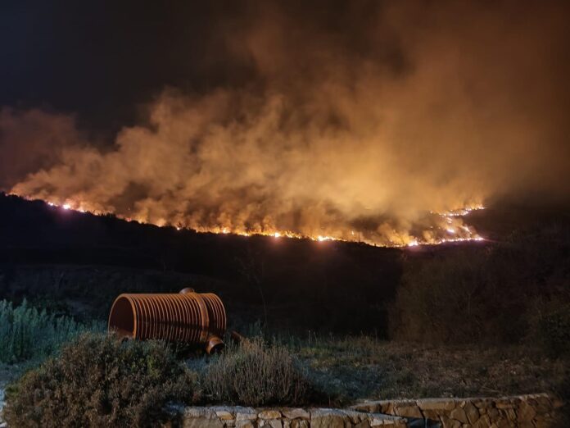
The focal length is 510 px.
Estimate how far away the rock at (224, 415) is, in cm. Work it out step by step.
Edge pixels: (216, 416), (233, 416)
Actual size ≈ 18.6 cm
Size in pixels = 233 - 216 = 17 px
Depth = focal length × actual size / size in pixels = 510 × 18.6 / 17 = 558.0 cm
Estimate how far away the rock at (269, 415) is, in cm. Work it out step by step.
Edge pixels: (258, 415), (281, 414)
Actual size ≈ 26.4 cm
Size in pixels = √((281 - 258)² + (415 - 414)²) = 23 px
Depth = focal length × actual size / size in pixels = 510 × 26.4 / 23 = 585.4 cm
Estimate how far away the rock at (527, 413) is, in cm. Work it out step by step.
Edge pixels: (526, 401), (526, 427)
Actual size ≈ 34.6 cm
Size in pixels = 427 - 401 = 26 px
Depth = focal length × actual size / size in pixels = 510 × 34.6 / 26 = 678.7 cm
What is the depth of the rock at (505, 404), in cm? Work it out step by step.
Edge pixels: (496, 405), (514, 404)
Actual size ≈ 24.5 cm
Size in pixels = √((514 - 496)² + (405 - 404)²) = 18 px
Depth = focal length × actual size / size in pixels = 510 × 24.5 / 18 = 694.2 cm
